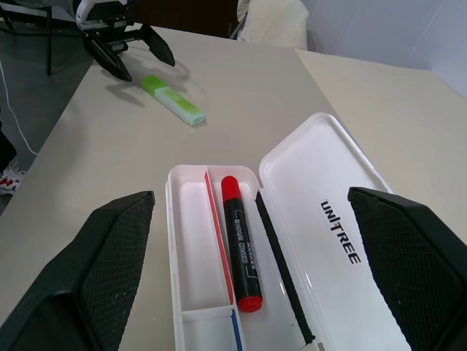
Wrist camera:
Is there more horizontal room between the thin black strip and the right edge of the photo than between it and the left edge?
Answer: no
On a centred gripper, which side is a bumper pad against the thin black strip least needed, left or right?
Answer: left
